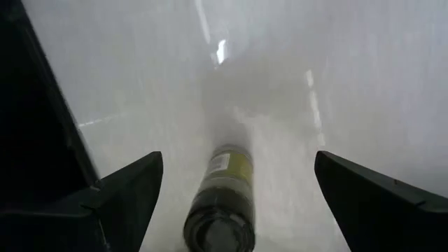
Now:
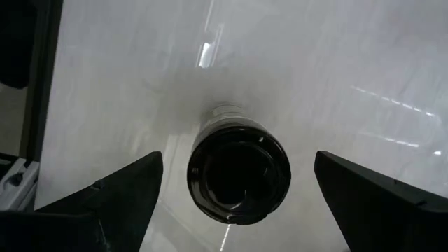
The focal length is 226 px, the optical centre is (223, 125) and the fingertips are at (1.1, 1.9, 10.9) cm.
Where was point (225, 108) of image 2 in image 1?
[223, 161]
